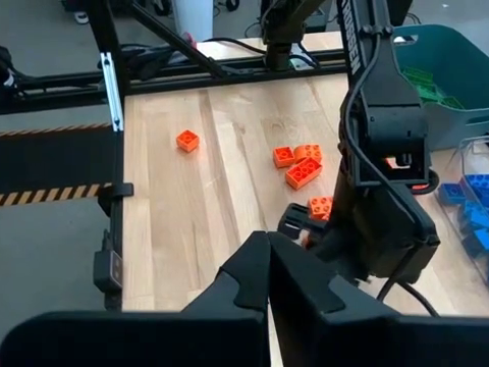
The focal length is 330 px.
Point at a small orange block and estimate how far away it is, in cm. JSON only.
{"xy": [304, 172], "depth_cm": 58.4}
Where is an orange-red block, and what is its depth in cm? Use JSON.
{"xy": [320, 203], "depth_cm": 54.4}
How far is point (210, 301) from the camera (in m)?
0.061
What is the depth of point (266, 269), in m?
0.076
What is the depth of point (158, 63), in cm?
75.2
